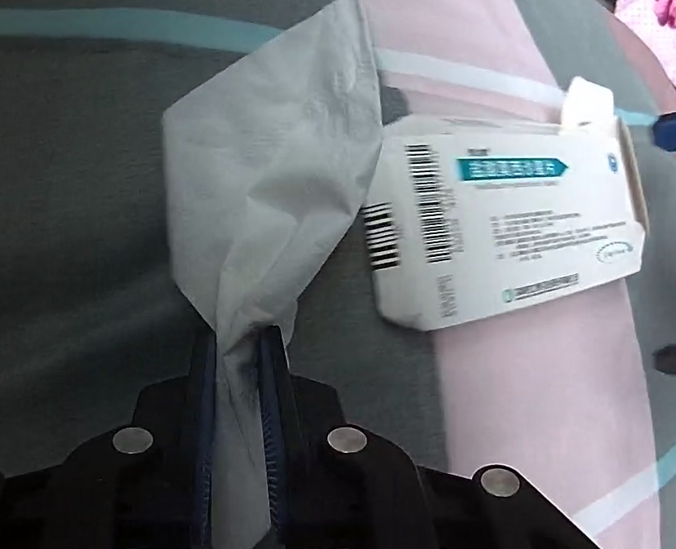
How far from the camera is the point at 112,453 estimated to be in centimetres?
6.8

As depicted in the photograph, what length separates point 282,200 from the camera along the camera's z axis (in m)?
0.12

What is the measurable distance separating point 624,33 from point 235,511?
48.0 centimetres

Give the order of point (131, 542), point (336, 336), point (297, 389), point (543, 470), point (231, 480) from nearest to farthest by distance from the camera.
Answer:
point (131, 542) < point (297, 389) < point (231, 480) < point (336, 336) < point (543, 470)

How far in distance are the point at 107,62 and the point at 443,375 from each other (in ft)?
0.49

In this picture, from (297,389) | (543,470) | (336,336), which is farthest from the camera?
(543,470)

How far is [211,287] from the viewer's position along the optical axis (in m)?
0.12

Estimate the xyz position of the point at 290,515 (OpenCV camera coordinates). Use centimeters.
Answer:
(-0.5, 3.5, 6.8)

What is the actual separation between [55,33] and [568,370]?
0.23 metres

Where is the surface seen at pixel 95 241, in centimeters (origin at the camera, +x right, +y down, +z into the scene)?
(-6.3, -0.8, 12.0)

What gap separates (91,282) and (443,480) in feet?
0.31

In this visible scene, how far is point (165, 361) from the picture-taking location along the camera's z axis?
120 millimetres

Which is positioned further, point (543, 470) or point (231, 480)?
point (543, 470)

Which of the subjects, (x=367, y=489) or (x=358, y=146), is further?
(x=358, y=146)

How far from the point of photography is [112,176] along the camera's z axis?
12.7cm

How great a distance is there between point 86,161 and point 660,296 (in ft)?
0.93

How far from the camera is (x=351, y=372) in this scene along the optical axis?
0.14 m

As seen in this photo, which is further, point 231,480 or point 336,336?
point 336,336

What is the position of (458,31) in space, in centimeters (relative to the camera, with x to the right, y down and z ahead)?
(6.7, -12.2, 23.3)

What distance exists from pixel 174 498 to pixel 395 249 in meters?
0.10

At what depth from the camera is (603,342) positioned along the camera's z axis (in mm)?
204

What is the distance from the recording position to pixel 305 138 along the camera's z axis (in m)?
0.12

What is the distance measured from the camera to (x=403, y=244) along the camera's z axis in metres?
0.15
